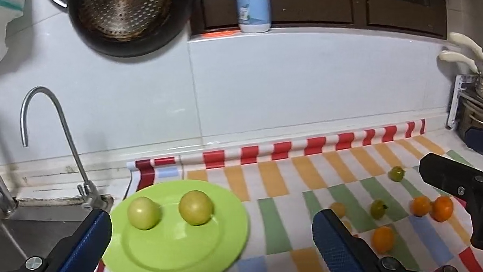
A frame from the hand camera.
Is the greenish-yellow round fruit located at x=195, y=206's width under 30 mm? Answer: No
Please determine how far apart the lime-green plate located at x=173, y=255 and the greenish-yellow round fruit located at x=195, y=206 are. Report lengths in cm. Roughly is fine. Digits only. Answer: 8
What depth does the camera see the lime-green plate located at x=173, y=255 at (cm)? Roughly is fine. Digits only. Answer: 31
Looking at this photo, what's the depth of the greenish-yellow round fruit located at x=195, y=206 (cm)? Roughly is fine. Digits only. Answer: 34
